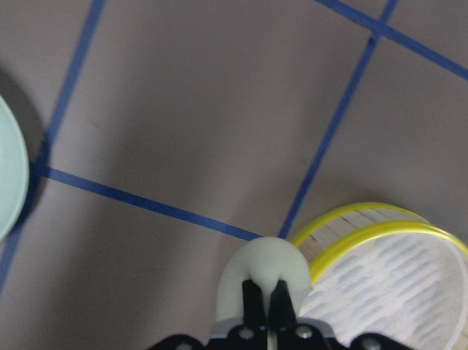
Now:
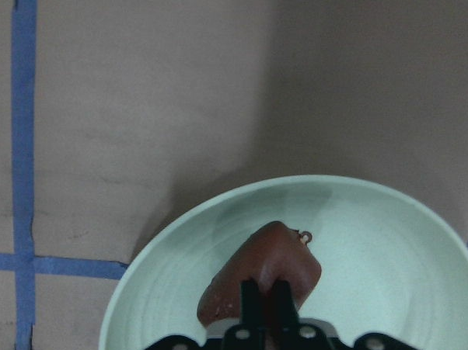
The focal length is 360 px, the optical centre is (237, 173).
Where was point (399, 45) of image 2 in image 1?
out of view
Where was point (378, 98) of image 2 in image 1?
out of view
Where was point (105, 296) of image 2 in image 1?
out of view
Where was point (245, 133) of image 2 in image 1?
out of view
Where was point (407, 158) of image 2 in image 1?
[1, 56]
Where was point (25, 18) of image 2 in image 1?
out of view
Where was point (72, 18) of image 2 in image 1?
out of view
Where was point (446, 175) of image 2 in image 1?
[29, 73]
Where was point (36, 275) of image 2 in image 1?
out of view
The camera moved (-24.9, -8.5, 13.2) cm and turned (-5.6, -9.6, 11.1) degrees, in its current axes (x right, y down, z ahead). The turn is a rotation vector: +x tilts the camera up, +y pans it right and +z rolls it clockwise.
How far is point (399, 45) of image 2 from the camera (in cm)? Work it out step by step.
Same point in image 1: out of view, so can't triangulate
Depth: about 16.8 cm
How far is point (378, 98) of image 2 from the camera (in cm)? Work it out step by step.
Same point in image 1: out of view, so can't triangulate
Depth: about 17.5 cm
